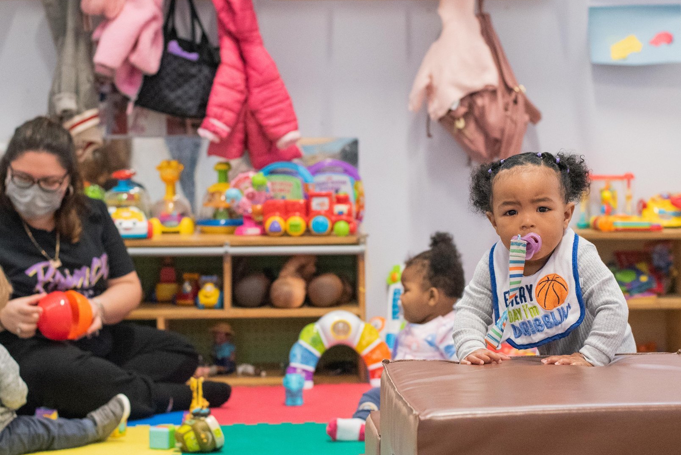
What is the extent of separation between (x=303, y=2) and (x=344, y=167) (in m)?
0.79

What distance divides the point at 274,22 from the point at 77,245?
64.1 inches

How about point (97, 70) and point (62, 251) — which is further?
point (97, 70)

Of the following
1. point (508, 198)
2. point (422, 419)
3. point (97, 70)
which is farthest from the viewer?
point (97, 70)

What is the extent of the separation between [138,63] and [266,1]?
2.26 ft

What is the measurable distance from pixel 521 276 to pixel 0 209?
195cm

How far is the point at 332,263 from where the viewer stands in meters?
4.54

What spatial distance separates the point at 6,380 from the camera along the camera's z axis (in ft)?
9.20

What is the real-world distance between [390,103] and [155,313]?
145cm

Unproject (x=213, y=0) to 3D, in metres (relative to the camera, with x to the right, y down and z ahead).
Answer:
(-0.56, -1.00, 4.28)

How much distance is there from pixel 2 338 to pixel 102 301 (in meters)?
0.34

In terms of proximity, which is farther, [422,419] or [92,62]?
[92,62]

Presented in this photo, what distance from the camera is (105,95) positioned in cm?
441

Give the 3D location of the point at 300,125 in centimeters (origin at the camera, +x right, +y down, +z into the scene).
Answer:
(-19, -48, 450)

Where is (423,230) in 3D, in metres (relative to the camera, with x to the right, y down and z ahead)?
(0.39, 0.01, 4.53)

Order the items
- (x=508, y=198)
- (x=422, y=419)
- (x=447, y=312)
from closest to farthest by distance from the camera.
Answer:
1. (x=422, y=419)
2. (x=508, y=198)
3. (x=447, y=312)

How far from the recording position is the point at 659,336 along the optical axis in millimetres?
4568

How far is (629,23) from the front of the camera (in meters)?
4.46

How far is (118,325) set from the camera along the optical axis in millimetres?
3700

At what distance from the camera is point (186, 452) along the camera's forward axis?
295 centimetres

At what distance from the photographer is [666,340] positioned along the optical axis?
456cm

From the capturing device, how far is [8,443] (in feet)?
9.36

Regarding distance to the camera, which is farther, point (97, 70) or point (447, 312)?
point (97, 70)
